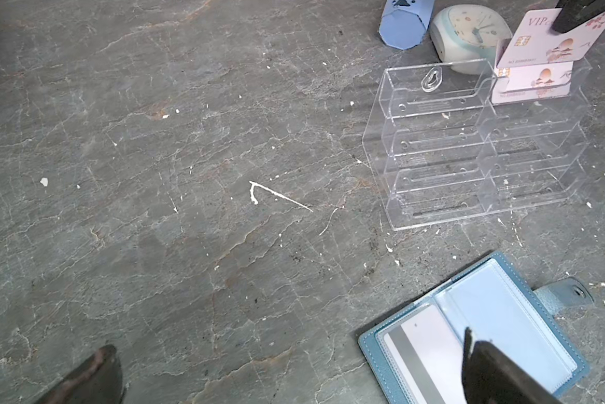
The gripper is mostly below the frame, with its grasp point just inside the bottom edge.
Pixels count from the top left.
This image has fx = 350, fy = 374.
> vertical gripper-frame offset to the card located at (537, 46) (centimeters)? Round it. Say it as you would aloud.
Up: four centimetres.
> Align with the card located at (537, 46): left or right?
Right.
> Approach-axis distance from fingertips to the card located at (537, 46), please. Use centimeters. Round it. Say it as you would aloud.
Twenty-seven centimetres.
